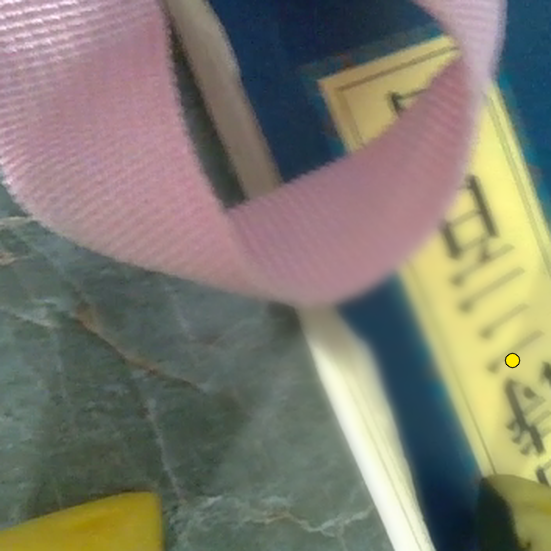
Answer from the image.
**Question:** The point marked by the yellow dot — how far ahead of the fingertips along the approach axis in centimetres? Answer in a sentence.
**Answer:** Along where the gripper points, the separation between its tips and the point marked by the yellow dot is 2.3 cm.

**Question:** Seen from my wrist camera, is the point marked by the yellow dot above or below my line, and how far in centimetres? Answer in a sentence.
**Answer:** In the gripper's frame, the point marked by the yellow dot's up/down displacement from the approach line is 1.2 cm up.

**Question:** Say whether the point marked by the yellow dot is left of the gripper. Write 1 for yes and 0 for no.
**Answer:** 0

